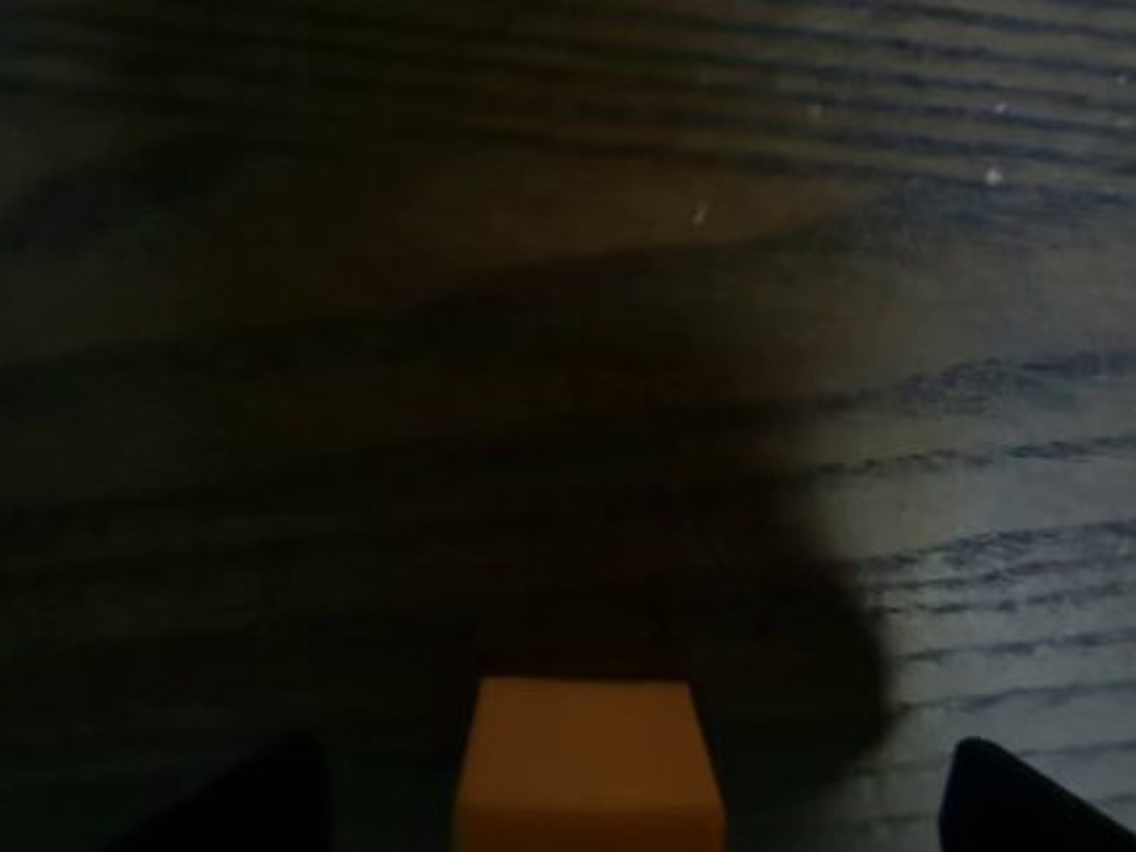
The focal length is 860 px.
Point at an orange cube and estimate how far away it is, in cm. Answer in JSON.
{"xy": [587, 805], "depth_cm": 7.8}
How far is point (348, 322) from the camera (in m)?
0.09
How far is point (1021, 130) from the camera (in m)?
0.09
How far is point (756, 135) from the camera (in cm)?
9.2
